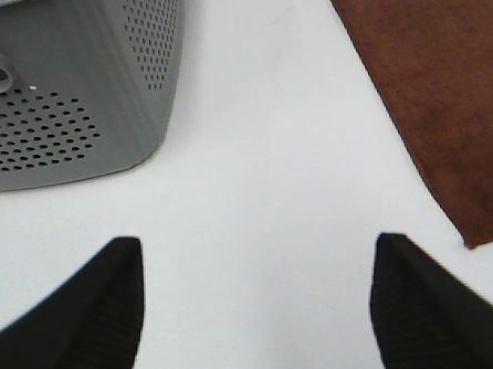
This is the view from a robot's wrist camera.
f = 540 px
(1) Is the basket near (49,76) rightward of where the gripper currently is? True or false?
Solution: false
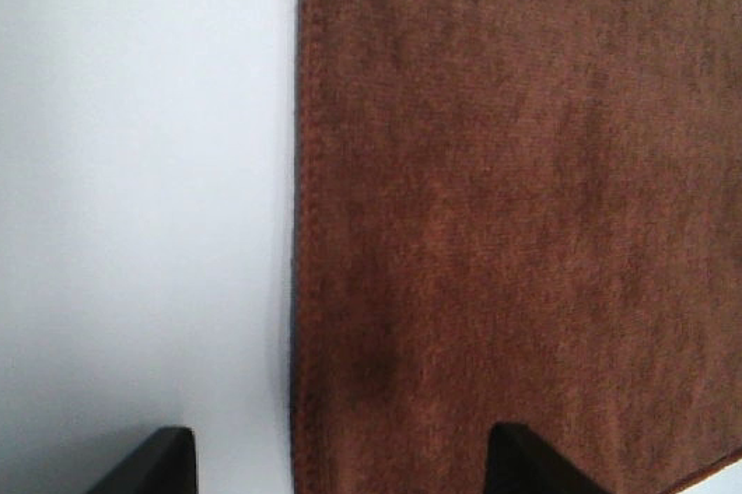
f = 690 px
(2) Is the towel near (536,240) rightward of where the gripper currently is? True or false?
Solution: true
